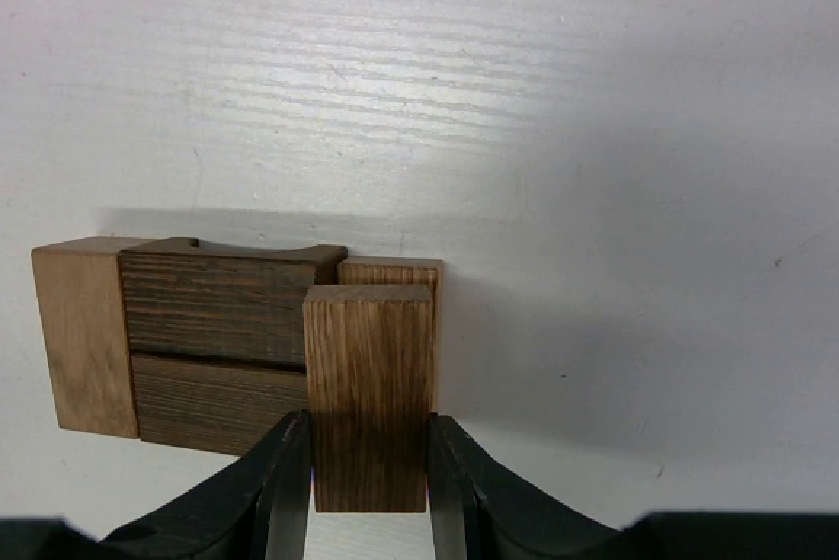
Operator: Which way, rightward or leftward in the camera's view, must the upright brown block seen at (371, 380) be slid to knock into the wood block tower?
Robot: Leftward.
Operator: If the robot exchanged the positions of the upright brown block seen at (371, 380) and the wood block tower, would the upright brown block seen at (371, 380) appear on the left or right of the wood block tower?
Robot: Left.
